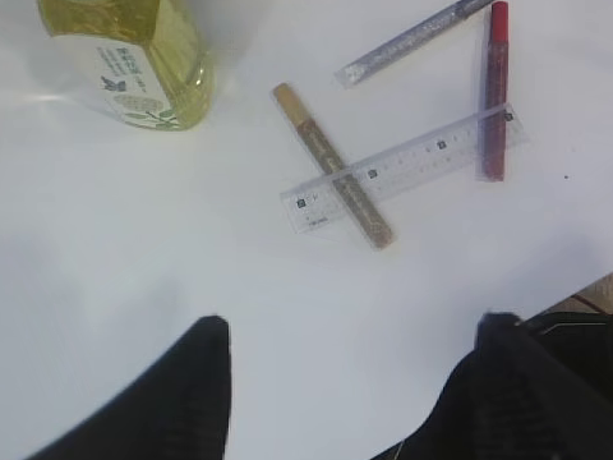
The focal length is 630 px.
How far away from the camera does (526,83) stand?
1.394ft

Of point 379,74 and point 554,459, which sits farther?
point 379,74

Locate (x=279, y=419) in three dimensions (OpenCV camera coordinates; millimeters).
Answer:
(-16, 114, 388)

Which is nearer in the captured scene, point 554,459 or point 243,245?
point 554,459

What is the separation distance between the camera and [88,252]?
41.1 centimetres

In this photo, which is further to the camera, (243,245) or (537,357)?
(243,245)

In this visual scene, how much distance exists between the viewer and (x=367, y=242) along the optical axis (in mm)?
407

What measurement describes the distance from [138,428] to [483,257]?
34.7 centimetres

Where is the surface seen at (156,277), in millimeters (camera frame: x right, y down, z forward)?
(-95, 30, 407)

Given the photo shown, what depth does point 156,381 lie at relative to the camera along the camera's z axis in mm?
95

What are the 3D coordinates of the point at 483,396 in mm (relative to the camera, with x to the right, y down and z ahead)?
(31, 29, 111)

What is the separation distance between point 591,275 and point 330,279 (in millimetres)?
167

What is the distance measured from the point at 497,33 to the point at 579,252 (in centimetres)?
15.8

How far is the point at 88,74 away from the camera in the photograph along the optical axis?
347 millimetres

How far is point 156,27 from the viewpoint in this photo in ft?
1.014

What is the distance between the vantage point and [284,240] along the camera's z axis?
40.9 centimetres

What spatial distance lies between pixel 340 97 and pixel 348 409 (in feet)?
0.666

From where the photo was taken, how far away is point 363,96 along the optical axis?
427 millimetres

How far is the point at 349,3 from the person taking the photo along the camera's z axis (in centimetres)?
44.0

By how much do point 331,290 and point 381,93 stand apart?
0.139 meters

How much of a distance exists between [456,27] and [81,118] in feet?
0.874
